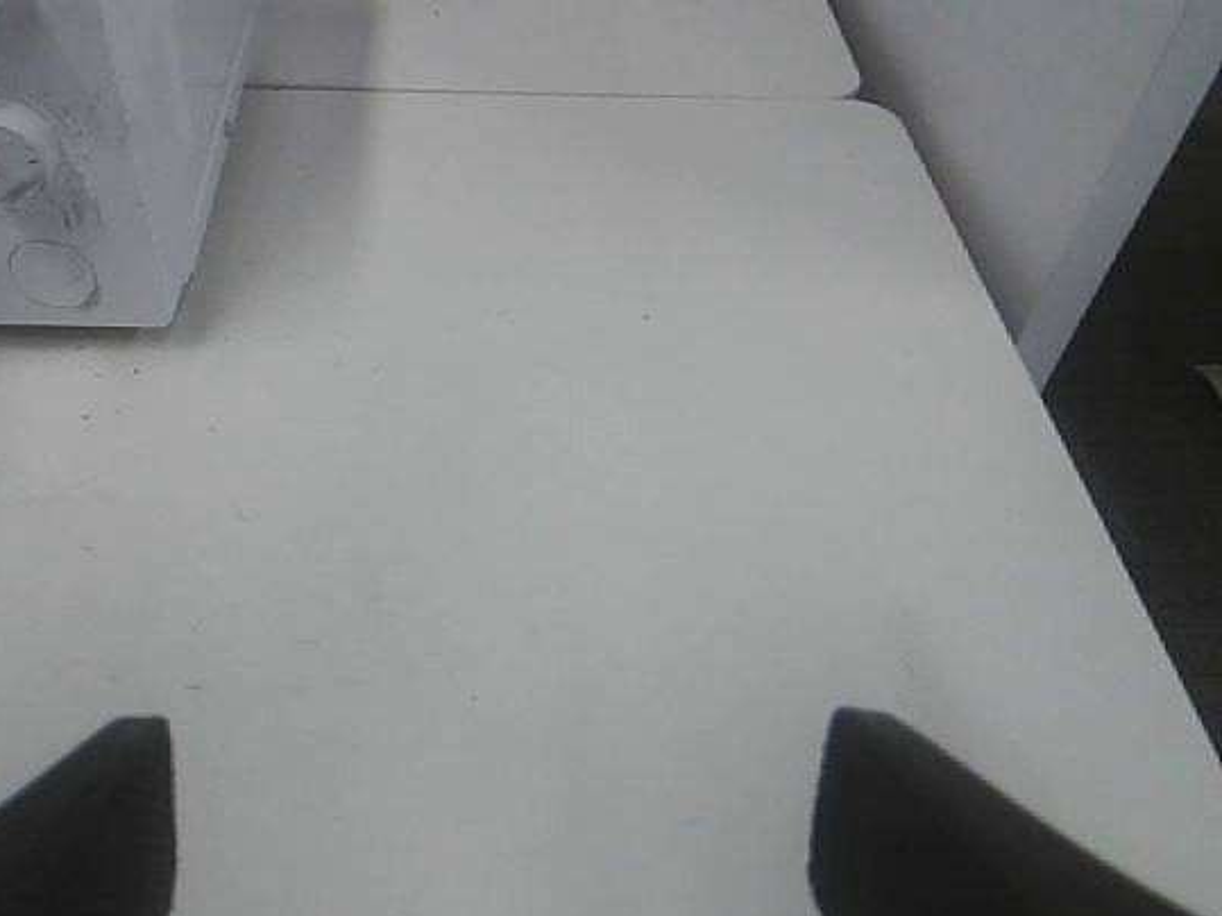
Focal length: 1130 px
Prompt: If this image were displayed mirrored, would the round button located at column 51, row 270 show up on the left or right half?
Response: right

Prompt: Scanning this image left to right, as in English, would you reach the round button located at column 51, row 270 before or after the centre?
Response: before

